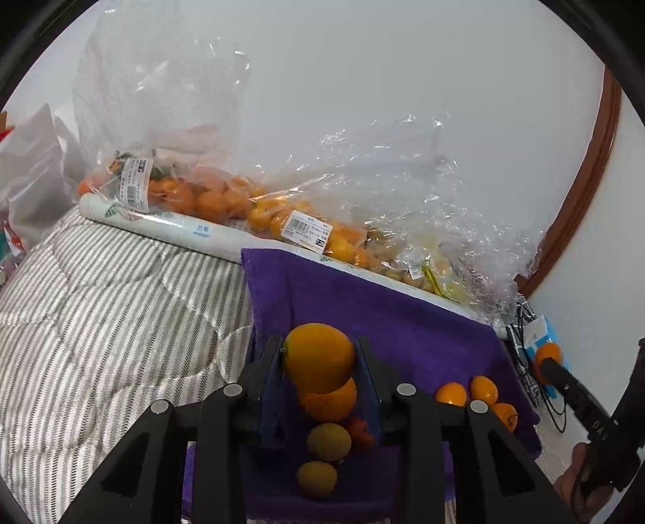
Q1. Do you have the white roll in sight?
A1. Yep

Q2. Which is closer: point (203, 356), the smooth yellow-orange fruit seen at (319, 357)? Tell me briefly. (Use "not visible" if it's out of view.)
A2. The smooth yellow-orange fruit seen at (319, 357) is nearer the lens.

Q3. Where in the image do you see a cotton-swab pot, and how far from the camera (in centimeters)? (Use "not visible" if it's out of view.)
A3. not visible

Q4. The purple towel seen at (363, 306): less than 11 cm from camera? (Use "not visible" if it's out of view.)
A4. Nope

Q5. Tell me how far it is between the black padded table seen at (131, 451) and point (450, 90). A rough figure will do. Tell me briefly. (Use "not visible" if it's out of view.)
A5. not visible

